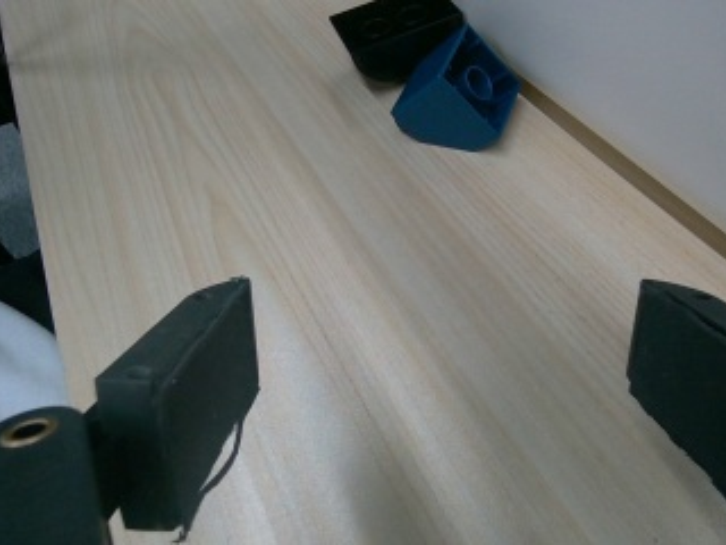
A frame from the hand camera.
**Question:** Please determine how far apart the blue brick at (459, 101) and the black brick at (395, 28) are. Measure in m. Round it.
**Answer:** 0.05 meters

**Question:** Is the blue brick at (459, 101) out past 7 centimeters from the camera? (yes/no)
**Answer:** yes

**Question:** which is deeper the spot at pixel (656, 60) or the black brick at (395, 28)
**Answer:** the black brick at (395, 28)

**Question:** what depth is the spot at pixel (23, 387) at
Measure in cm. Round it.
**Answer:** 20 centimeters

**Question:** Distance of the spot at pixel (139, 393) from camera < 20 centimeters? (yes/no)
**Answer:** yes

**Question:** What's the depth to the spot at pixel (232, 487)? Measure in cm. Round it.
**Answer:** 13 centimeters

